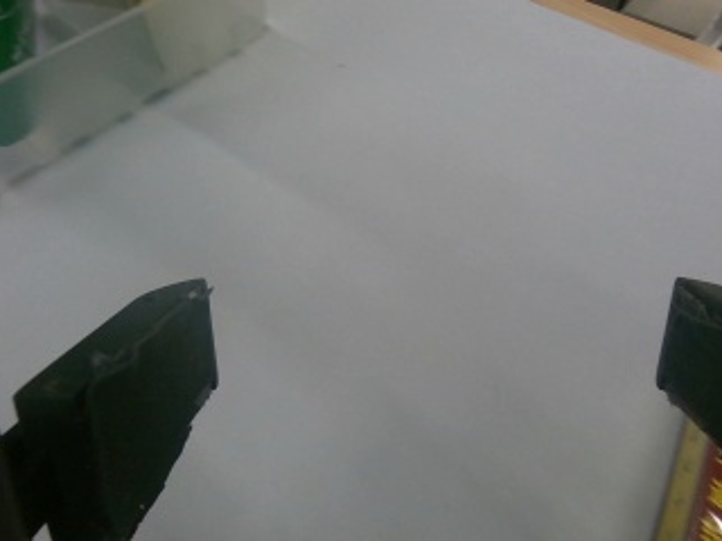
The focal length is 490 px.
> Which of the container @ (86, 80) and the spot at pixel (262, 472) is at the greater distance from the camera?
the container @ (86, 80)
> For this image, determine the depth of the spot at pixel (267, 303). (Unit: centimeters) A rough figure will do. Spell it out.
twenty centimetres
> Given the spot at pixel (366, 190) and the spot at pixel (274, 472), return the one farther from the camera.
the spot at pixel (366, 190)
